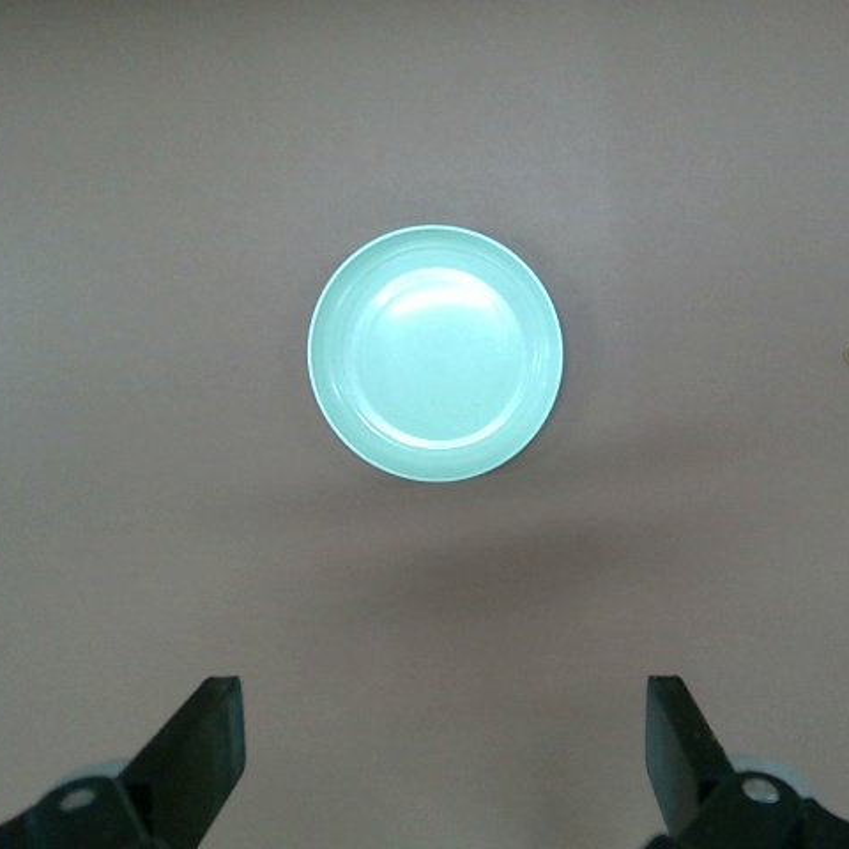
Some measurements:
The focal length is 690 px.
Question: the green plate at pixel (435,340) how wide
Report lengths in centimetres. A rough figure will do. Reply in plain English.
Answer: The green plate at pixel (435,340) is approximately 20 centimetres in width.

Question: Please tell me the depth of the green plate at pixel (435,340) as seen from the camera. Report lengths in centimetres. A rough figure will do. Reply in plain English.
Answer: From the lens, the green plate at pixel (435,340) is about 55 centimetres away.

